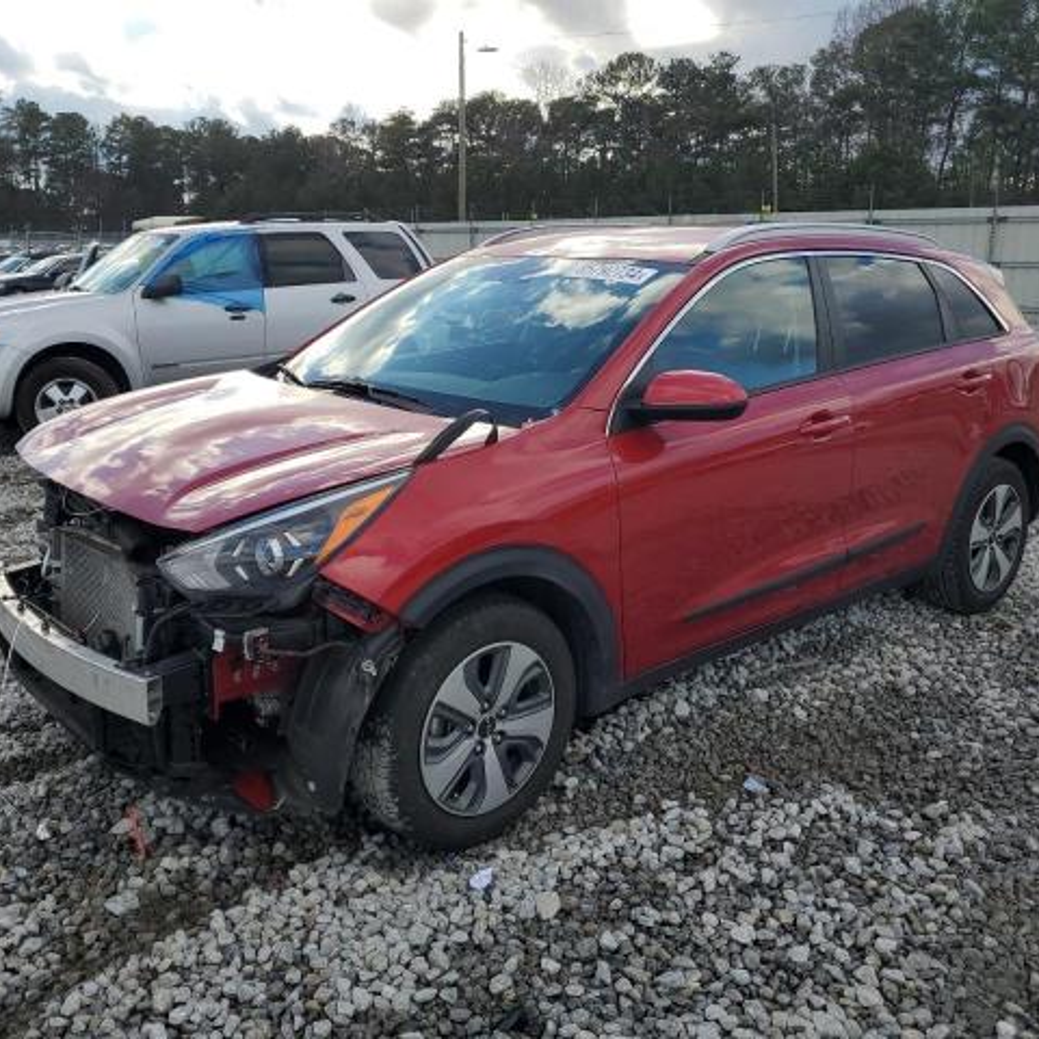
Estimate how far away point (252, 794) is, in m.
2.883
